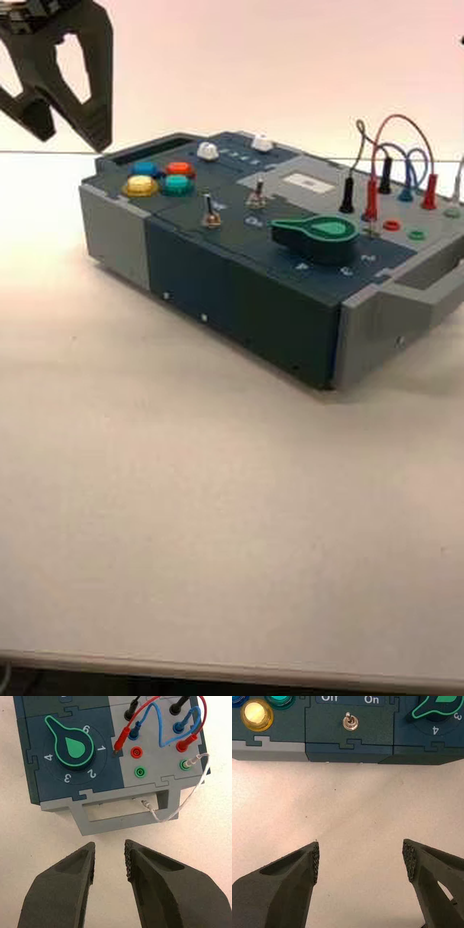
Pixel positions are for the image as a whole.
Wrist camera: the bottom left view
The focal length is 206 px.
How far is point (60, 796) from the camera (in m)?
0.23
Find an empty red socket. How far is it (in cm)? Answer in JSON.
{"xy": [136, 752], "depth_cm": 23.9}
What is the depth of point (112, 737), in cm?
23.9
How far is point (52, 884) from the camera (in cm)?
7.7
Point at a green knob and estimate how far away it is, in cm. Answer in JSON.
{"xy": [74, 746], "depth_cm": 21.5}
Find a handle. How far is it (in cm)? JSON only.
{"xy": [121, 818], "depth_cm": 23.6}
